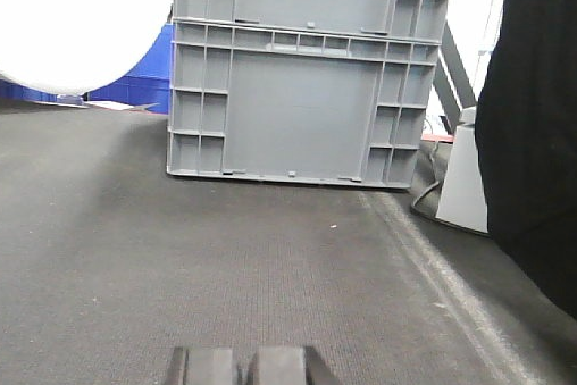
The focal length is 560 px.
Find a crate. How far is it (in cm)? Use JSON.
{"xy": [275, 106], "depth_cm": 89.2}
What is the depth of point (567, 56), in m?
0.427
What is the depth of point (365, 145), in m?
0.921
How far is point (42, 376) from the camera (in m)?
0.389
